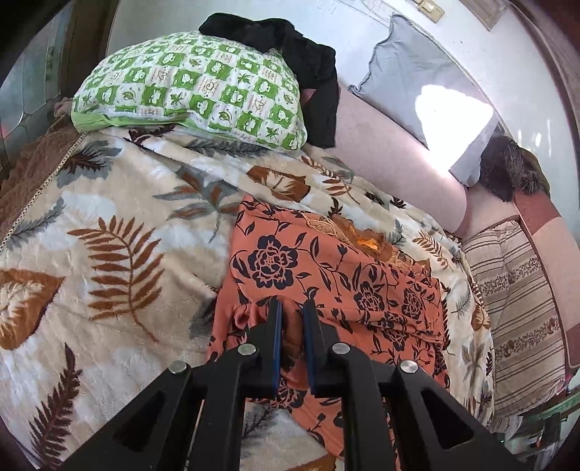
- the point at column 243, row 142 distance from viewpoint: 17 inches.
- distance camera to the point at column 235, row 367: 3 inches.
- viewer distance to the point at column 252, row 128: 14 inches.
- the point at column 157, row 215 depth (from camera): 11 inches.
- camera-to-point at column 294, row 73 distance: 16 inches.
